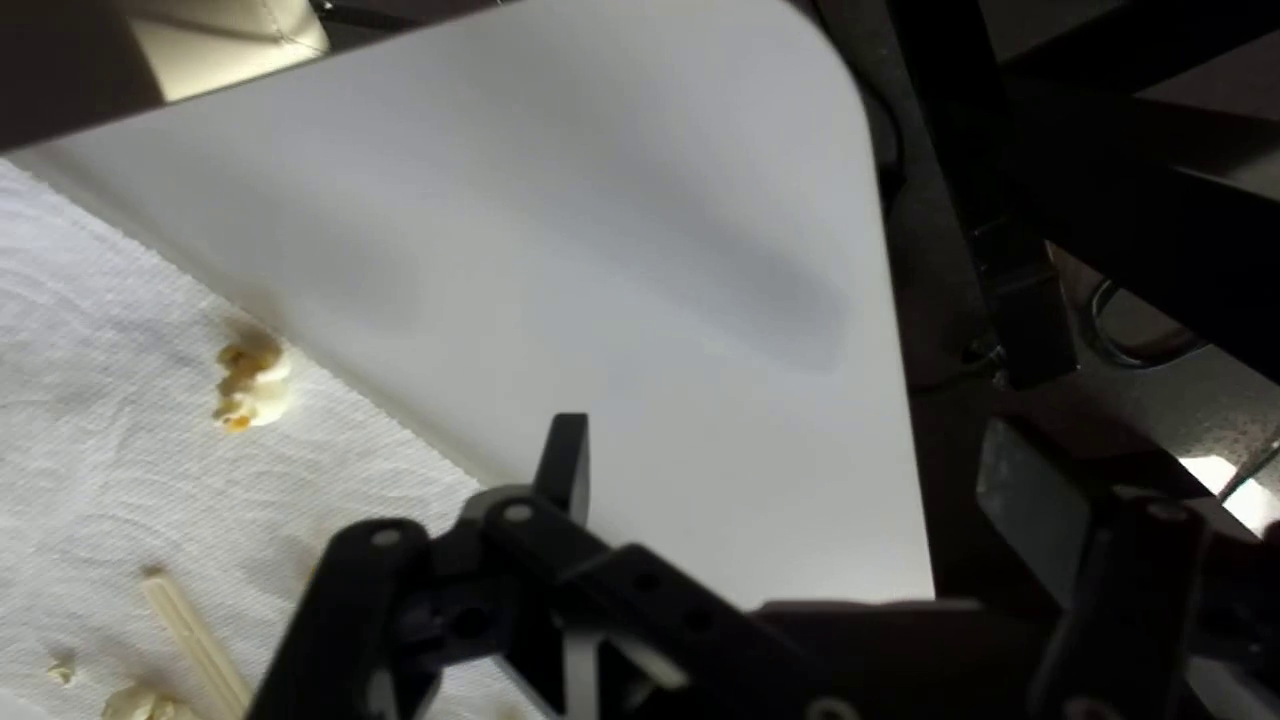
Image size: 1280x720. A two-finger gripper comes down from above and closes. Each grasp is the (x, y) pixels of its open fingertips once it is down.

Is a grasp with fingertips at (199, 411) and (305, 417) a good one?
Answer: Yes

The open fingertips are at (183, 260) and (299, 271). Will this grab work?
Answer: No

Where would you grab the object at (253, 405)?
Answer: [[185, 389], [311, 401]]

